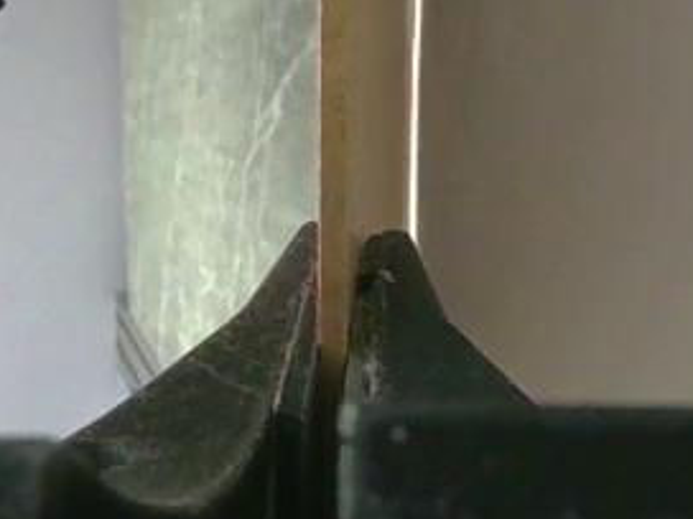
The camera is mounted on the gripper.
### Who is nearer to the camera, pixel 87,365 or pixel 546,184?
Pixel 546,184, by the look of it.

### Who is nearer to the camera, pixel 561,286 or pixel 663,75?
Pixel 663,75, by the look of it.

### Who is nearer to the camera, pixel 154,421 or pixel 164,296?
Pixel 154,421, by the look of it.

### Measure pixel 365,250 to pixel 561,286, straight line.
21.6 cm

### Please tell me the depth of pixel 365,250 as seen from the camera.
I'd say 13.1 cm.

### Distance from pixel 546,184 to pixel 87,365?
Roughly 75.5 cm.

